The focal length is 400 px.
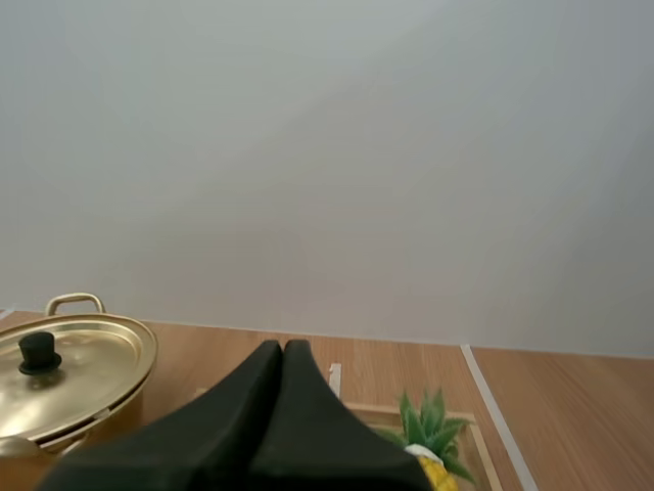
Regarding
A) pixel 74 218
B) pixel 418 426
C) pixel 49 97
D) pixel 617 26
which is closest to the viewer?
pixel 418 426

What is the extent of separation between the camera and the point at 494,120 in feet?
1.357

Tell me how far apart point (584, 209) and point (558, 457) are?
0.262 meters

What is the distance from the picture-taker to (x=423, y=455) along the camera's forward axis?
10.88 inches

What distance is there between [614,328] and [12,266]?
0.779m

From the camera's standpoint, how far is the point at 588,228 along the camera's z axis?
1.475 feet

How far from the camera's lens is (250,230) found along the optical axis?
476 millimetres

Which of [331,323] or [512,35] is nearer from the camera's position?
[512,35]

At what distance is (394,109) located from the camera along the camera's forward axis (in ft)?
1.366

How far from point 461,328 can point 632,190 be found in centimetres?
24.5

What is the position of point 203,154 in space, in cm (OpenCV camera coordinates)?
(-14.4, -10.7, 44.6)

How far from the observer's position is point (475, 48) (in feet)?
1.281

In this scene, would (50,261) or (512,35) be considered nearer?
(512,35)

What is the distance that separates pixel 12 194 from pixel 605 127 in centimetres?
68.0

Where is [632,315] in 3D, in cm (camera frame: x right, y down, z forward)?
(37.1, 8.2, 48.5)

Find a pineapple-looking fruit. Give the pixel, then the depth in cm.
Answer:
[434,454], 28.2 cm

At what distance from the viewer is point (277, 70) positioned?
40.9cm

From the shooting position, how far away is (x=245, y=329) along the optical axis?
52.5 cm
